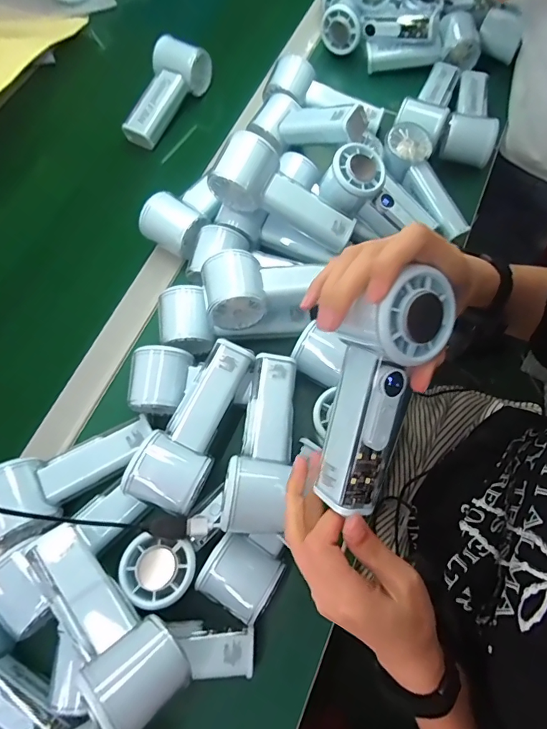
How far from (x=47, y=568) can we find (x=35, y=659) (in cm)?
11.4

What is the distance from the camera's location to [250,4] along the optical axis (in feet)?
3.308

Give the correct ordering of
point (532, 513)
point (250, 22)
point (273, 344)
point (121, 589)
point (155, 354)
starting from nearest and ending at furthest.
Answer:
point (532, 513) → point (121, 589) → point (155, 354) → point (273, 344) → point (250, 22)

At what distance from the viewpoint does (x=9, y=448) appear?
2.704 ft

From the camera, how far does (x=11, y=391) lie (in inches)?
32.35

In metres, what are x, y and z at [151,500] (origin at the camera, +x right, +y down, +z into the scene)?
(-0.097, 0.111, 0.374)

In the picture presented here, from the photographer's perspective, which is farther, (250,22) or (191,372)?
(250,22)

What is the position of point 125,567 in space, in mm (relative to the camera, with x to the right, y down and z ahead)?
(-113, 158, 362)

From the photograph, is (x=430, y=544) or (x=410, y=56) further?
(x=410, y=56)

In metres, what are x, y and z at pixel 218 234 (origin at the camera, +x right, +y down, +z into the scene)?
(-0.055, -0.138, 0.463)

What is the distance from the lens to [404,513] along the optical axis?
1.795 feet

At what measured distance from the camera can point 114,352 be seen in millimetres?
485

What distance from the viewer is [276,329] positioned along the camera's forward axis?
45.7cm

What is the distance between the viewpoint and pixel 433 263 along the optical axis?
0.235m

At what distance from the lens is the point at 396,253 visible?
218 millimetres

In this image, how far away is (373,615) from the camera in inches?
9.92

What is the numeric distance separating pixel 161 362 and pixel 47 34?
0.547 m

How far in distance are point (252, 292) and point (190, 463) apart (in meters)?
0.159

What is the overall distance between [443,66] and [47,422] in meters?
0.654

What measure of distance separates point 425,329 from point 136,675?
29.2 cm

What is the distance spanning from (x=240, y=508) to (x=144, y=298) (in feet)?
0.882

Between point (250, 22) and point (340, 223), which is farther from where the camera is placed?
point (250, 22)

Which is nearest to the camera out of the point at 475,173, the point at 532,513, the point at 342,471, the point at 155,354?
the point at 342,471
